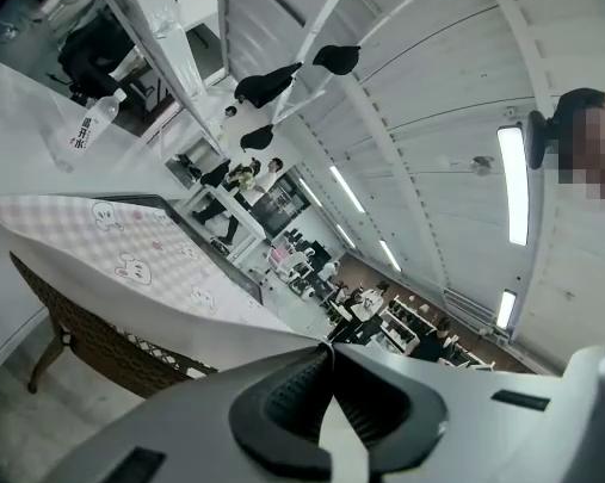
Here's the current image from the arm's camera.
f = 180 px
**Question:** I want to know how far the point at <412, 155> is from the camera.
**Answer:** Around 2.170 meters

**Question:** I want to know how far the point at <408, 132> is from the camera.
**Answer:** Around 2.012 meters

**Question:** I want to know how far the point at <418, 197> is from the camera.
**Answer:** Around 2.523 meters

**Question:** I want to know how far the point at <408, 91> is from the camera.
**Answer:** Around 1.626 meters

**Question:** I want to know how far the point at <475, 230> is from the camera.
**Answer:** Around 1.866 meters

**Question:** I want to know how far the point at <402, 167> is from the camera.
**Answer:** Around 2.376 meters

